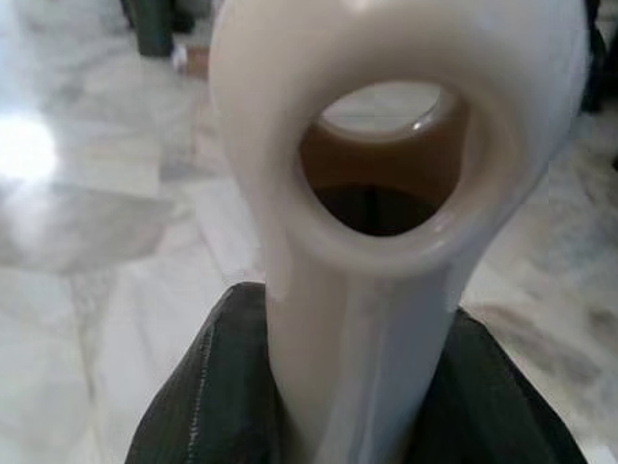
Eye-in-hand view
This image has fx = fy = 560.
Input: Can you measure the spot at (41,425) to the spot at (149,324)? (Unit: inches)
Output: roughly 9.9 in
Input: what is distance of the spot at (286,353) to the camera
(Unit: inches)
Output: roughly 2.5 in
Input: how far away is the spot at (245,358) from the camera in this shot
(Unit: inches)
Output: roughly 2.7 in
Input: How far are the spot at (479,355) and the spot at (523,100) from each other? (Unit: inches)
Output: roughly 1.3 in
